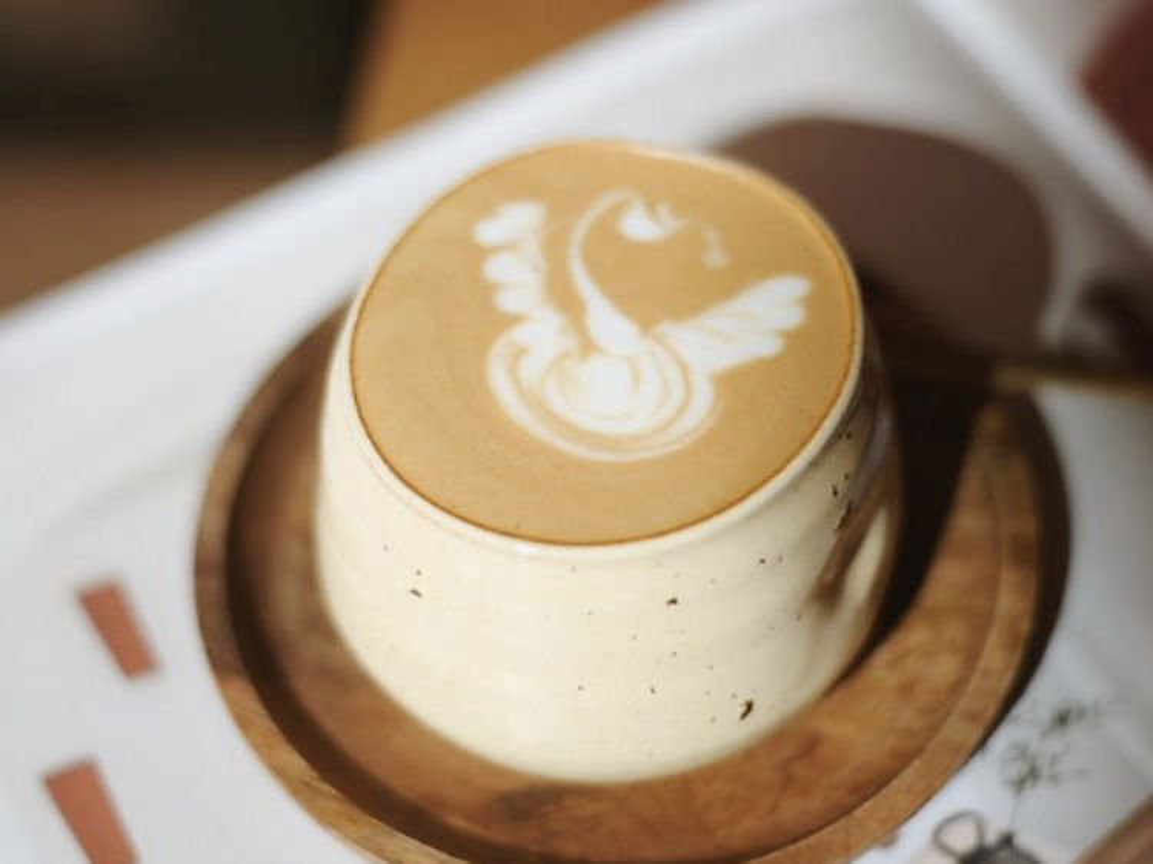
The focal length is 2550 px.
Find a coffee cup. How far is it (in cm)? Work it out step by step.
Location: (608, 465)
Edges: (566, 778), (644, 151)
Size in pixels = sqrt((644 - 566)^2 + (778 - 151)^2) = 632 px
Physical size: about 10.0 cm
Depth = focal length * physical size / size in pixels = 2550 * 10.0 / 632 = 40.3 cm
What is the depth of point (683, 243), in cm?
42.1
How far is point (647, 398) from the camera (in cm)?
40.2
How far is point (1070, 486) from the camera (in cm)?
45.5
